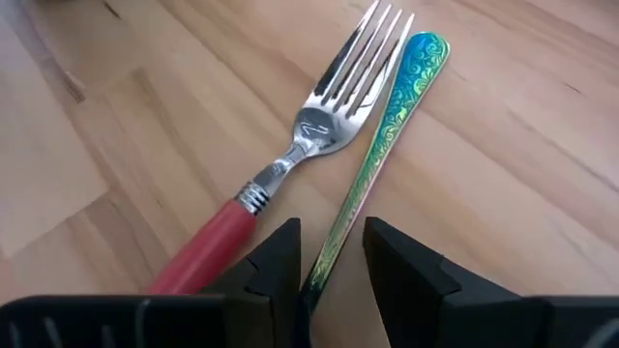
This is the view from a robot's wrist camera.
Q1. Which way should I jog the tool to line it up with the iridescent blue-green utensil at pixel (380, 145), left or right?
A1. right

Q2. In the wrist cam, what up/down offset separates the end effector's pointing axis from the iridescent blue-green utensil at pixel (380, 145) in millimeters? No need to be exact.
A2. up: 23

Q3. How far does the camera sit from the iridescent blue-green utensil at pixel (380, 145) in millimeters? No need to be exact.
A3. 125

